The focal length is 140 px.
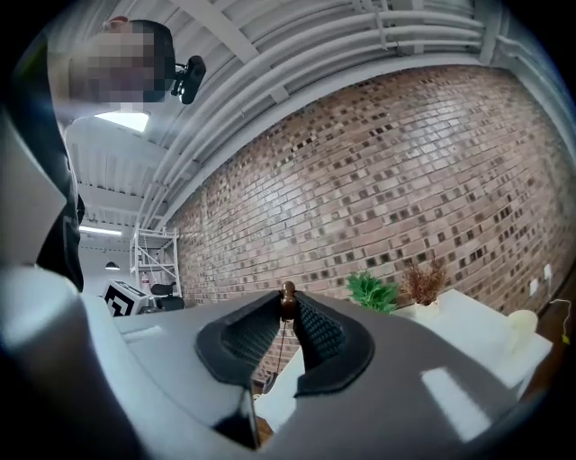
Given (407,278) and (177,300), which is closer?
(407,278)

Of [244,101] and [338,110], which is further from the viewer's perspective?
[244,101]

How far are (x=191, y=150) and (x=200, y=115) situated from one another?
458 millimetres

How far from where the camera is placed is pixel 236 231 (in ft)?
3.67

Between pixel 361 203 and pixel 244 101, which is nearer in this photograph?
pixel 361 203

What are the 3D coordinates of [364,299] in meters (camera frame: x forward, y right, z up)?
(0.471, 0.302, -0.298)

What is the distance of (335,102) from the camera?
0.83 metres

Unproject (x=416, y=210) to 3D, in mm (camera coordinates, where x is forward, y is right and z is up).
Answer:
(553, 657, 79)

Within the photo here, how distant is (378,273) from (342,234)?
28.2cm

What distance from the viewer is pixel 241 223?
109.6cm

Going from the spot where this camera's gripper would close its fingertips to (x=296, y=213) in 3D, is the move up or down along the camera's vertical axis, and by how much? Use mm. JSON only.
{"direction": "up", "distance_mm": 135}

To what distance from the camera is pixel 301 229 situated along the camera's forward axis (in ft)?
2.77

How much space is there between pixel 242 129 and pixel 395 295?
191.2 centimetres

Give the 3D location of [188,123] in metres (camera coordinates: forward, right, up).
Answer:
(0.950, -0.974, 0.994)

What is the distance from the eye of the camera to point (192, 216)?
1.57 meters

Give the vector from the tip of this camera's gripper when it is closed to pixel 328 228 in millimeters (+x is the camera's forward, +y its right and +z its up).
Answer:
(658, 235, 38)

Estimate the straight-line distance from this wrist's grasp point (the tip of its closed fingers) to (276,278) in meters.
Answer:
0.83

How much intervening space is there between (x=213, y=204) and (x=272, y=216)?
2.636 ft

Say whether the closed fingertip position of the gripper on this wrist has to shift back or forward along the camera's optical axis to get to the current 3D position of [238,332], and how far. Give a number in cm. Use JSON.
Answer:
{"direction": "back", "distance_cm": 5.2}

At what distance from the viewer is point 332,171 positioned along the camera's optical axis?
795 mm

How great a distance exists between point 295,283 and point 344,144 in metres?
0.95

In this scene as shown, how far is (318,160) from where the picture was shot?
84.8 centimetres

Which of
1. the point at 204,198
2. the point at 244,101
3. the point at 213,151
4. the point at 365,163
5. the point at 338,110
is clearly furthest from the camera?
the point at 213,151

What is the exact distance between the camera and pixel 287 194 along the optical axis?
925 millimetres

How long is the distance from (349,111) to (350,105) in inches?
2.98

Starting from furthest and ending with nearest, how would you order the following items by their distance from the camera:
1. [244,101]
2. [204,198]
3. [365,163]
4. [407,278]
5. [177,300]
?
[204,198] → [177,300] → [244,101] → [365,163] → [407,278]

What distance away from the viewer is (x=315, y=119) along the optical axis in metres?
0.90
